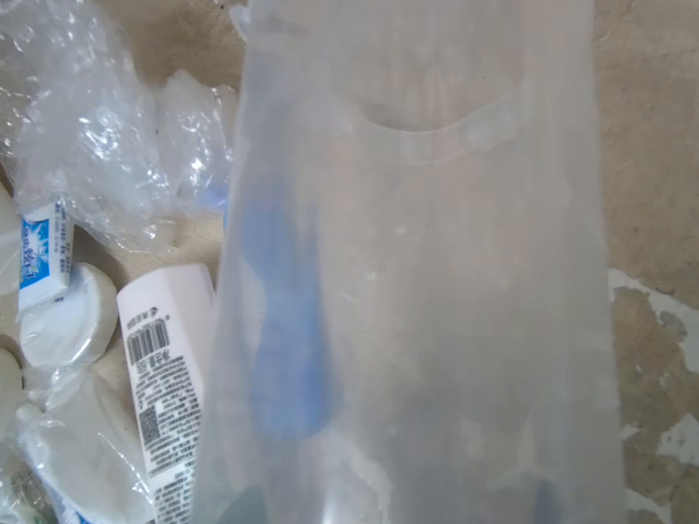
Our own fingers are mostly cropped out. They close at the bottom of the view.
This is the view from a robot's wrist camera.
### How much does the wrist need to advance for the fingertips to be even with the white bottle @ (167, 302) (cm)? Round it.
6 cm

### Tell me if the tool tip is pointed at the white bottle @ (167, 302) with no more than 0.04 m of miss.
No

